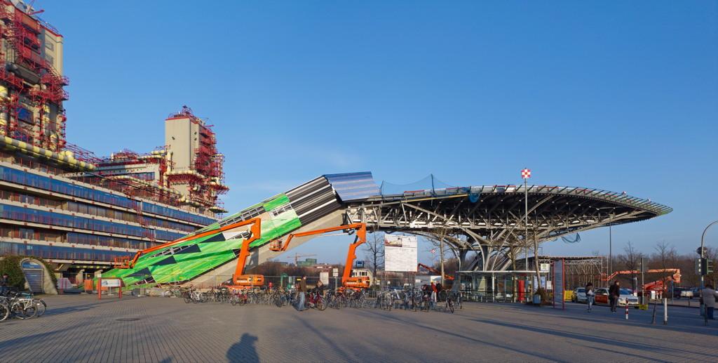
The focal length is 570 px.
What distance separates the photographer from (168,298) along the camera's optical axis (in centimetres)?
4534

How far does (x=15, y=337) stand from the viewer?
51.7 ft

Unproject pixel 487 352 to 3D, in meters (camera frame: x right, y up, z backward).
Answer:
(3.07, -4.06, -13.71)

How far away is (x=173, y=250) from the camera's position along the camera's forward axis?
165ft

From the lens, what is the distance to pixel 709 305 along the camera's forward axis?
2308 cm

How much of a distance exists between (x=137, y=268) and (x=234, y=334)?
1497 inches

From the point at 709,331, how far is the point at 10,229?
58932 mm

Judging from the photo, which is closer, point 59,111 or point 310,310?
point 310,310

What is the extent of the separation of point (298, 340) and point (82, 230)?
5827cm

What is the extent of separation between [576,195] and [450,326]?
1539 inches

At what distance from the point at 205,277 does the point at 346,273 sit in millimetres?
16662

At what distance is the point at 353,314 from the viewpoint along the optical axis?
2702 cm

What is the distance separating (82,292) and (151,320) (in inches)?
1556

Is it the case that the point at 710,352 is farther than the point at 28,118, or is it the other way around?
the point at 28,118

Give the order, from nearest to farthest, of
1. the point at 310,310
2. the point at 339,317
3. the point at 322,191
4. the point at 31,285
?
the point at 339,317 < the point at 310,310 < the point at 31,285 < the point at 322,191

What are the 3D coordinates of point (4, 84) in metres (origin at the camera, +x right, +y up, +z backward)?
(-38.21, 10.43, -61.97)

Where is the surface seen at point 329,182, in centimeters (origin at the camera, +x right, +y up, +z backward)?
(-273, -6, -5266)

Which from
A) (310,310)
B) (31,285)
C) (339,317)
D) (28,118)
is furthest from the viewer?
(28,118)

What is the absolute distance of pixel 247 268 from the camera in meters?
51.1

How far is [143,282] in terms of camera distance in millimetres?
51250

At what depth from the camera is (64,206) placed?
6419cm

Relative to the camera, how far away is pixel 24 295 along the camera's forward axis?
73.5 ft

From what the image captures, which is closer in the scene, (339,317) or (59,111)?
(339,317)
